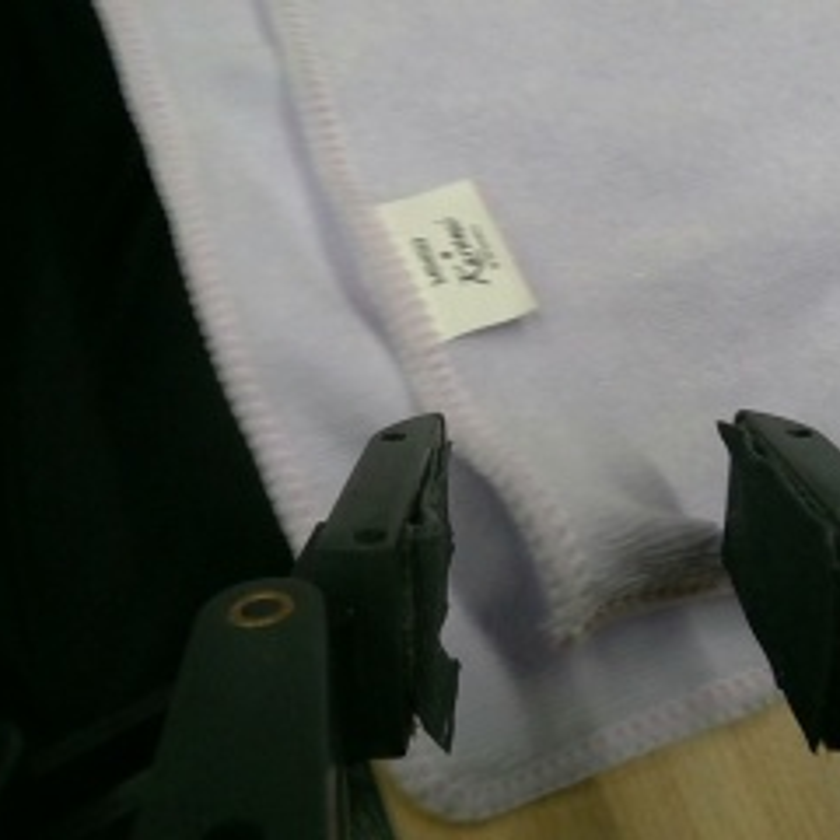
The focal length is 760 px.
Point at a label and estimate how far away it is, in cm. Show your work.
Pixel: (456, 260)
Edge pixels: (413, 279), (501, 237)
Span in the image = sqrt((501 - 413)**2 + (279 - 237)**2) = 98 px
True span ~ 2.1 cm
Distance = focal length * true span / span in the image = 760 * 2.1 / 98 = 16.3 cm
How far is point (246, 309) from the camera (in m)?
0.154
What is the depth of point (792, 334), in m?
0.165
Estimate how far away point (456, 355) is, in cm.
15.3
